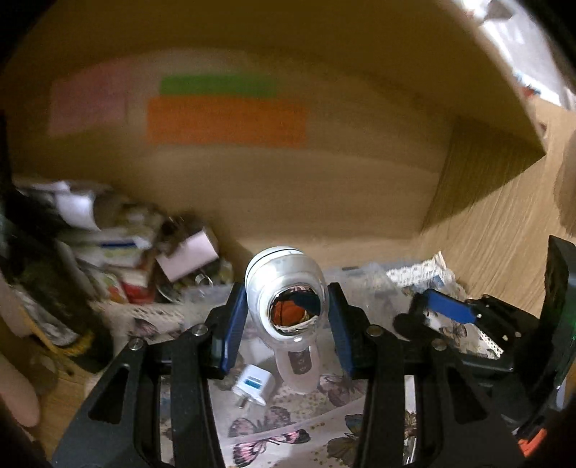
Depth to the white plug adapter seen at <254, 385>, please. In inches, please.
6.6
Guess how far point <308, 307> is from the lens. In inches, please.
3.9
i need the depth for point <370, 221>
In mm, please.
395
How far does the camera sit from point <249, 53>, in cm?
19.7
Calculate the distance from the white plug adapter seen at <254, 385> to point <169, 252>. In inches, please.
6.6
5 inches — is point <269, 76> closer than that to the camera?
no
